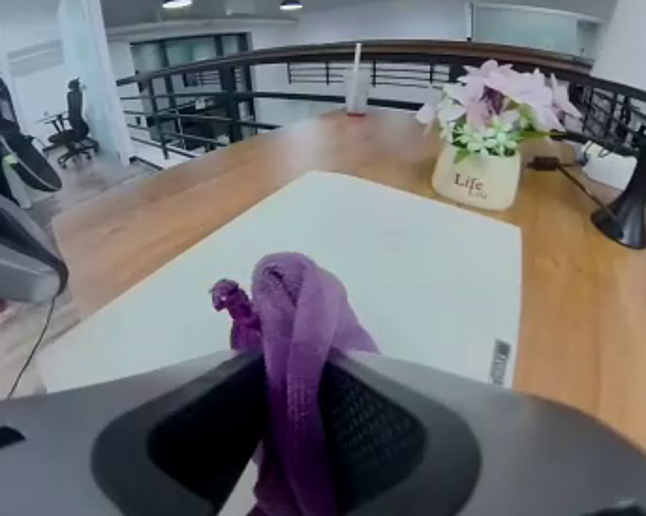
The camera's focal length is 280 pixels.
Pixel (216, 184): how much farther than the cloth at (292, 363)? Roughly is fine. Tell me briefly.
36 cm.
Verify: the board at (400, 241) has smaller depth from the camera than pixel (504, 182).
Yes.
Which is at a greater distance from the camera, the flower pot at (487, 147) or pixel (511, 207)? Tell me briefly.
pixel (511, 207)
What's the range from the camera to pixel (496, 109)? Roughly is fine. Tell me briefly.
Roughly 29 cm from the viewpoint.
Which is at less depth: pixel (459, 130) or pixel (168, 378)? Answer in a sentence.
Pixel (168, 378) is closest.
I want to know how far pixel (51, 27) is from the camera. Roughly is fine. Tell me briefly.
About 224 cm.
